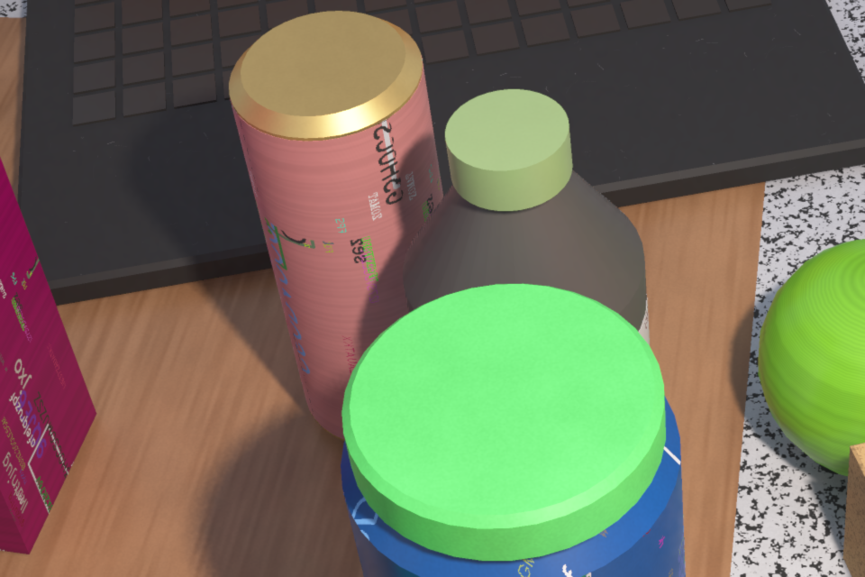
(1) How far is the surface at column 362, row 476 from me, looking through this camera?
1) 60.7 centimeters
2) 39.7 centimeters
3) 25.9 centimeters
4) 16.9 centimeters
Solution: 2
(2) Is the jar @ column 512, row 443 in excess of 21 centimeters from the lens?
1) No
2) Yes
Solution: 2
(3) distance from camera to the can @ column 337, row 182?
1) 26.6 centimeters
2) 93.3 centimeters
3) 14.2 centimeters
4) 49.8 centimeters
Solution: 4
(4) Is the surface at column 520, row 539 more remote from the camera than the surface at column 602, row 175?
1) Yes
2) No
Solution: 2
(5) Is the distance from the camera to the surface at column 412, row 539 greater than the distance to the surface at column 439, row 135?
1) No
2) Yes
Solution: 1
(6) What distance separates the surface at column 640, row 83 from the camera?
1) 139.4 centimeters
2) 67.1 centimeters
Solution: 2
(7) What is the depth value of the surface at column 580, row 56?
1) 32.7 centimeters
2) 68.6 centimeters
Solution: 2
